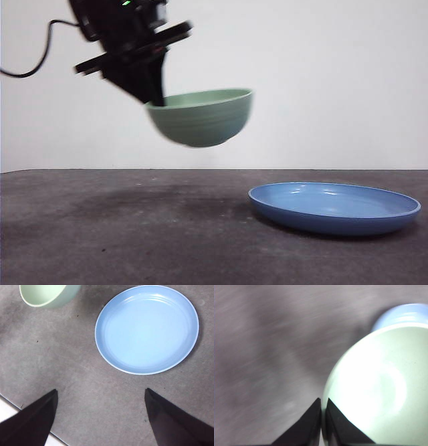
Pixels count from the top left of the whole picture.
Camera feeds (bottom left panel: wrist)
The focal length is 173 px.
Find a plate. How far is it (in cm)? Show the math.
Location: (147, 330)
Opposite edges: (95, 337), (198, 322)
Size in the image = sqrt((198 - 95)**2 + (337 - 322)**2) = 104 px
Real size ~ 20.0 cm
Depth = focal length * real size / size in the image = 173 * 20.0 / 104 = 33.3 cm
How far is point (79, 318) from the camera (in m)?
0.435
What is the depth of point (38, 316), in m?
0.478
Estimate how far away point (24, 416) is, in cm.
8.5
